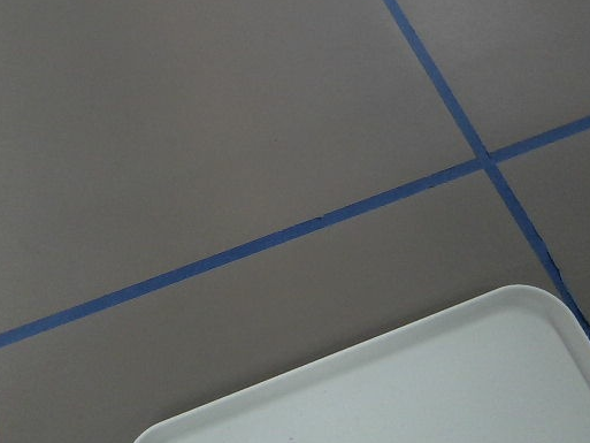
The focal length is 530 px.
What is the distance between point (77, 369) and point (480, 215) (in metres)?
0.30

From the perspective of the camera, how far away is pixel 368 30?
45.4cm

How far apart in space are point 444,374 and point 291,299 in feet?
0.36

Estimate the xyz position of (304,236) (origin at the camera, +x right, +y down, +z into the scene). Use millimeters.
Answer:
(7, 11, 390)

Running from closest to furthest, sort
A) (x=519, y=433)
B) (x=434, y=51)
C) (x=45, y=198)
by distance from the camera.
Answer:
(x=519, y=433)
(x=45, y=198)
(x=434, y=51)

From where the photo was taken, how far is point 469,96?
426 mm

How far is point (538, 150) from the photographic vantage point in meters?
0.41

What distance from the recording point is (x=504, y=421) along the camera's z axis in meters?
0.34

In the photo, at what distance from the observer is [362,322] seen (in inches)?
14.34

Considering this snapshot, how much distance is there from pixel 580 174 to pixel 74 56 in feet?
1.38

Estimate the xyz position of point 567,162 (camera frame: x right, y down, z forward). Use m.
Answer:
(0.200, -0.043, 0.401)

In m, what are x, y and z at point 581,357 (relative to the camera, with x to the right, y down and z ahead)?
(0.181, 0.086, 0.348)

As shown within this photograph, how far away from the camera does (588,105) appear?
41.8 centimetres

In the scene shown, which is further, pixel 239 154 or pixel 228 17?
pixel 228 17

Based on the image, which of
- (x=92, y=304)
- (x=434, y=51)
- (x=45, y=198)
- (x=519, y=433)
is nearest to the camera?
(x=519, y=433)

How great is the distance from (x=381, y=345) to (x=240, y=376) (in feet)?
0.31

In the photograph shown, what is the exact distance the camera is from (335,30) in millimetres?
456

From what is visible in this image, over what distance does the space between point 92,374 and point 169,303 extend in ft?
0.23

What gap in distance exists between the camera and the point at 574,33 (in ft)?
1.45

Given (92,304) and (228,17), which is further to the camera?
(228,17)

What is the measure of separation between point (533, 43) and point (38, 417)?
0.47 metres

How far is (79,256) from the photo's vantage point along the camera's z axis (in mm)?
392

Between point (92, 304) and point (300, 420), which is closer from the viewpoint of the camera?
point (300, 420)
